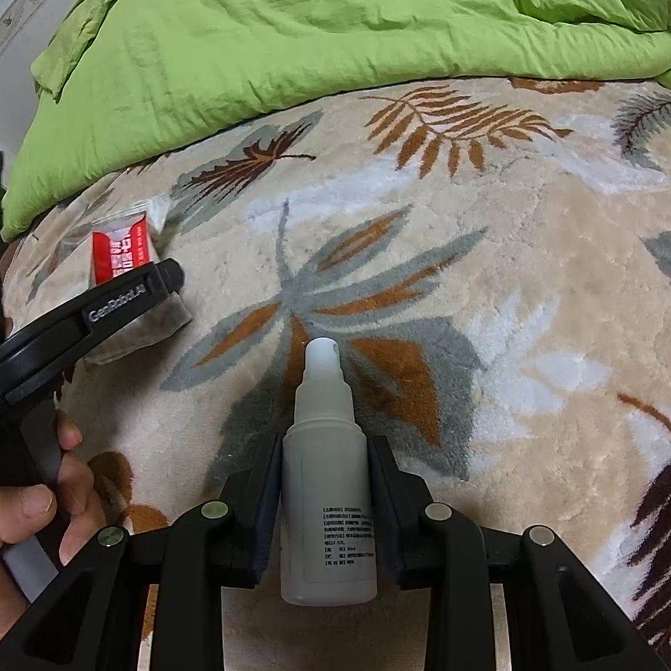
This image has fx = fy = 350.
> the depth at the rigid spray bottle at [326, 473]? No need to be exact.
10 cm
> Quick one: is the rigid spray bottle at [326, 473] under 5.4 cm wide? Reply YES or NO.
YES
